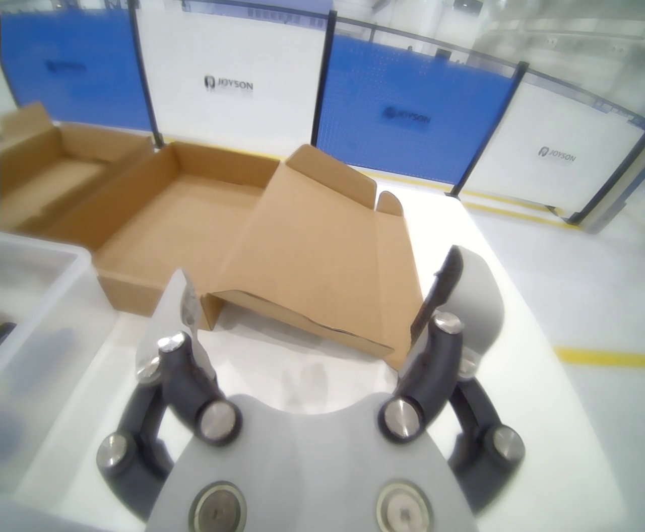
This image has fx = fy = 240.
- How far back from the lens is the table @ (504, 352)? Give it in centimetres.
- Measured from the camera, the table @ (504, 352) is 31.2 cm away.
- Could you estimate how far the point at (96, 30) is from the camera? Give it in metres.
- Along the camera's viewing axis, the point at (96, 30) is 1.724 m out.
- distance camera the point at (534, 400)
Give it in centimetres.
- The z-distance from the camera to the point at (534, 400) is 27.1 cm.
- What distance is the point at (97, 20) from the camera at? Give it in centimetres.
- Along the camera's viewing axis, the point at (97, 20) is 167.9 cm out.
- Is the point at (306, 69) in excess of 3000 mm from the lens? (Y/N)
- N.
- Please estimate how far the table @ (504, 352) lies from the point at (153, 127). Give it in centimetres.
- The direct distance between the table @ (504, 352) and the point at (153, 127) works out to 299.7 cm.
